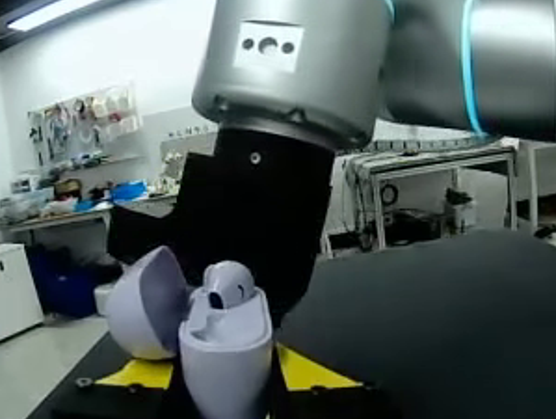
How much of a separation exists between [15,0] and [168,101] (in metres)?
1.75

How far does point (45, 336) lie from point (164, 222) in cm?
265.4

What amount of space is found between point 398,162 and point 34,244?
295.4 centimetres

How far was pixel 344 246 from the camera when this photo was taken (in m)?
3.29

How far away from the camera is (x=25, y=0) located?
8.261 feet

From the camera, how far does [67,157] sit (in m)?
3.14

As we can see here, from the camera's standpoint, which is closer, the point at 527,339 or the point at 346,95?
the point at 346,95

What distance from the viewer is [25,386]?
1603mm

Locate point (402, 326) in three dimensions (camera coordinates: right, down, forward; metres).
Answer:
(0.141, 0.130, 0.412)

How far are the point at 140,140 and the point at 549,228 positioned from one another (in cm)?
347.1

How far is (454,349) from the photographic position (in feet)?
1.12

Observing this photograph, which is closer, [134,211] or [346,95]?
[346,95]

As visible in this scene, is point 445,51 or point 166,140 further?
point 166,140

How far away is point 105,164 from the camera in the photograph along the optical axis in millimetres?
3135

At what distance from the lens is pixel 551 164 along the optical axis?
3035 millimetres

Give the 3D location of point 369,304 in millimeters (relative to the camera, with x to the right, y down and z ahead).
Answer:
(118, 120, 483)

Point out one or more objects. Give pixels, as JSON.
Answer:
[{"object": "lavender earbud case", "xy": [222, 384]}]

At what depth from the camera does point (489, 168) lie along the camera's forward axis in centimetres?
229.7
